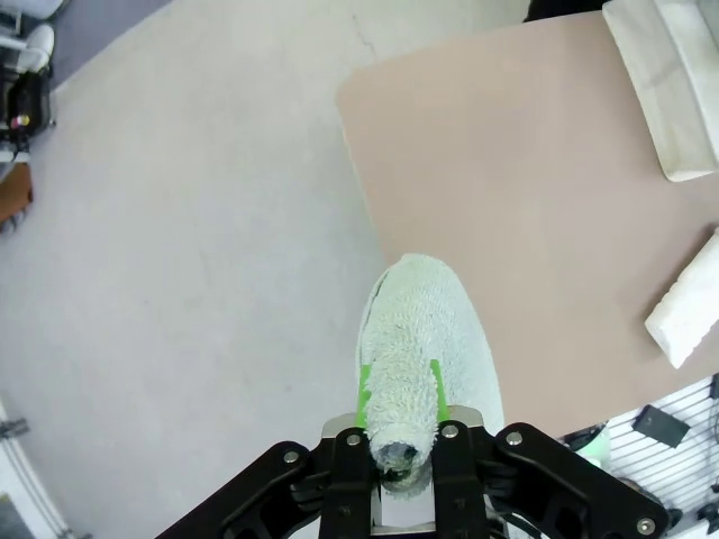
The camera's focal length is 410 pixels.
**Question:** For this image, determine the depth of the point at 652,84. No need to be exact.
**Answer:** 39 cm

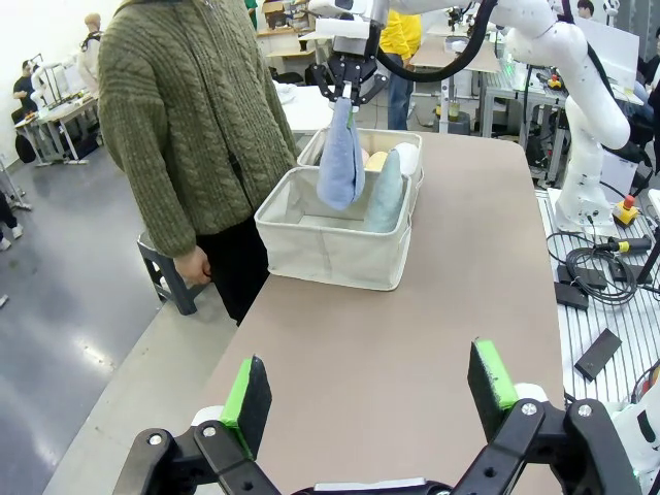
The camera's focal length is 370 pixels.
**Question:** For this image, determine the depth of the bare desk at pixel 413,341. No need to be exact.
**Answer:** 64 cm

